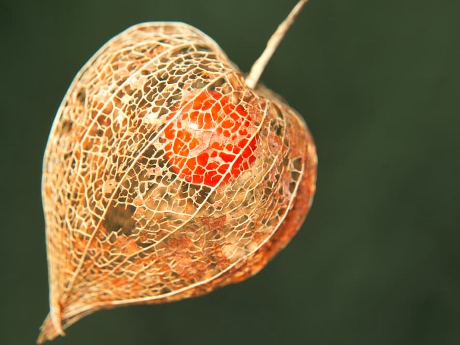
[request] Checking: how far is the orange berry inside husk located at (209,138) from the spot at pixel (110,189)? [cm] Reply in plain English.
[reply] The segment joining the orange berry inside husk located at (209,138) and the spot at pixel (110,189) has a length of 1.6 cm.
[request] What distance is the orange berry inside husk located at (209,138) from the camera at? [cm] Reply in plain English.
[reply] Along the camera's viewing axis, the orange berry inside husk located at (209,138) is 10.5 cm out.
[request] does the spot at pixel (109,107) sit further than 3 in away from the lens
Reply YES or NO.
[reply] YES
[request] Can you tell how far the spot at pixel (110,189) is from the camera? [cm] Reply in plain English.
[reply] The spot at pixel (110,189) sits 10.6 cm from the camera.
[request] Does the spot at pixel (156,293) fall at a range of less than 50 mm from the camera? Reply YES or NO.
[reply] NO
